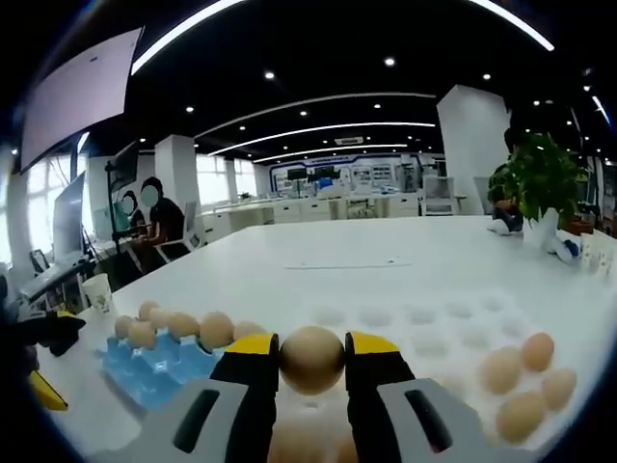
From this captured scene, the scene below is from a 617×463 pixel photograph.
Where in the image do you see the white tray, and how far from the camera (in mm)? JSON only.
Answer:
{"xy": [453, 333], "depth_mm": 153}

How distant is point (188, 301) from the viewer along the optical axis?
0.33 m

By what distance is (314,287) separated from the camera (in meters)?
0.36

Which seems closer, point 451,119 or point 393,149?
point 451,119

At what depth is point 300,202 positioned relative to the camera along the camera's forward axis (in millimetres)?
2744

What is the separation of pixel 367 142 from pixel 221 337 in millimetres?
5973

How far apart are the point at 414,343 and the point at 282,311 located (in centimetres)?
20.0

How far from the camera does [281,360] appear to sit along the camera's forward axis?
94 millimetres

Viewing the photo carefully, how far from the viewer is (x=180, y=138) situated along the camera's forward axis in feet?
11.03

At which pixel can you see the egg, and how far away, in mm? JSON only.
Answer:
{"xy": [311, 359], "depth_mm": 88}

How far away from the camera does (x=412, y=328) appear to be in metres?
0.18

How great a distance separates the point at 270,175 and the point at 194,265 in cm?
556.6

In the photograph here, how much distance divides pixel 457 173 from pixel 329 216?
2.53 metres

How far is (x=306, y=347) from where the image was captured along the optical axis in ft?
0.30

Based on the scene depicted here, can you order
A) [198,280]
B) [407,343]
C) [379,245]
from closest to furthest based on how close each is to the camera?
1. [407,343]
2. [198,280]
3. [379,245]

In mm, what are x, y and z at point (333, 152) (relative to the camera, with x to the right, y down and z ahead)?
(589, -2412, 5296)

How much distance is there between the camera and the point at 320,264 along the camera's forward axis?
468 millimetres

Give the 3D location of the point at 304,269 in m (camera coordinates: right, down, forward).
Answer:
(-0.017, 0.067, 0.448)

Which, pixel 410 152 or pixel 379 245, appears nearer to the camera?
pixel 379 245
